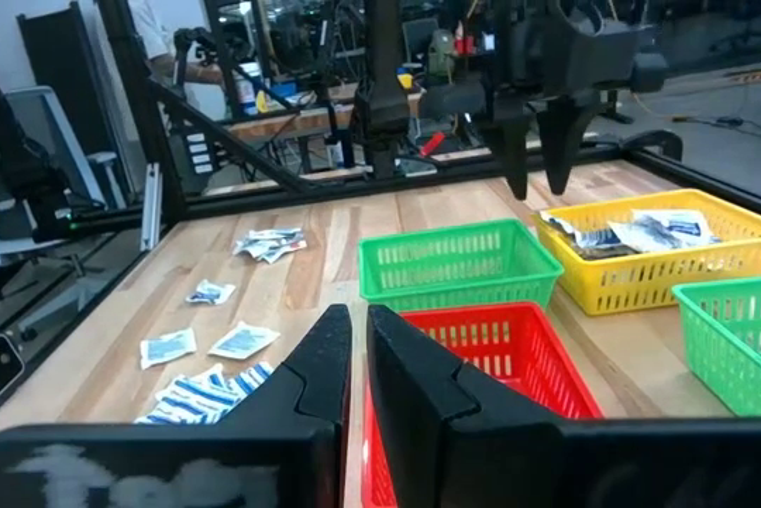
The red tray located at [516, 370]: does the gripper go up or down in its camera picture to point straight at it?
down
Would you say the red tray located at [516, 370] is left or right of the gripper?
right
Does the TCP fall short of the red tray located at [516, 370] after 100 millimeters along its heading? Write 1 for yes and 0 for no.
1
